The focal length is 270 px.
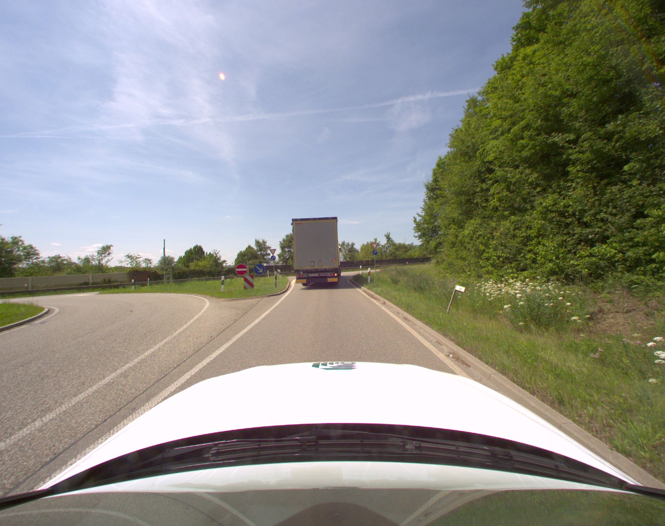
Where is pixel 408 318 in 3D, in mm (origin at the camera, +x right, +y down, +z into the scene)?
(1892, 1356, 6733)

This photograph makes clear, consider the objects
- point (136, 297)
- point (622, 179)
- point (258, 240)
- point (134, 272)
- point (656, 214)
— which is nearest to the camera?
point (656, 214)

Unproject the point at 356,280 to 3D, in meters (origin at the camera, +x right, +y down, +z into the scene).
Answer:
(1.59, 1.18, 18.25)

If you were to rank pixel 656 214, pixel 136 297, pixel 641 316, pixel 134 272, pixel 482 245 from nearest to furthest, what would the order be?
pixel 641 316, pixel 656 214, pixel 482 245, pixel 136 297, pixel 134 272

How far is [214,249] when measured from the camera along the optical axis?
1843 inches

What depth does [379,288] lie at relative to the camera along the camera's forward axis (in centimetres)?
1229

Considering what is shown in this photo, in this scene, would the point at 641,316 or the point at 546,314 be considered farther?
the point at 546,314

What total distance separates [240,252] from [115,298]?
4682cm

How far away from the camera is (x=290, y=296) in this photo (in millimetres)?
12010

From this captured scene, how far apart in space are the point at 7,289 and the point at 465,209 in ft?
149

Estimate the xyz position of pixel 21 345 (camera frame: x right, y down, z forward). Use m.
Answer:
(-6.57, 1.72, 5.60)

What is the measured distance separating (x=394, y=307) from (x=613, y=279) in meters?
5.18

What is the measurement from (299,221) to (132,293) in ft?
50.2

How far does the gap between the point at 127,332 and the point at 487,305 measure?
9.61 meters

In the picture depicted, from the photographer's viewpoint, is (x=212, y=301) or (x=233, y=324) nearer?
(x=233, y=324)

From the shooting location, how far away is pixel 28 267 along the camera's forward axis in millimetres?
33861

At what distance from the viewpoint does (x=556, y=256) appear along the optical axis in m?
8.02

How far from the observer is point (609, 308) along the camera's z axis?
232 inches

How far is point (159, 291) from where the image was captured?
19.9 m

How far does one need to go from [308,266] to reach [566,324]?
1119 cm

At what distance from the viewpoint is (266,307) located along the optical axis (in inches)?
358

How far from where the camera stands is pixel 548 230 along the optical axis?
8.39 metres
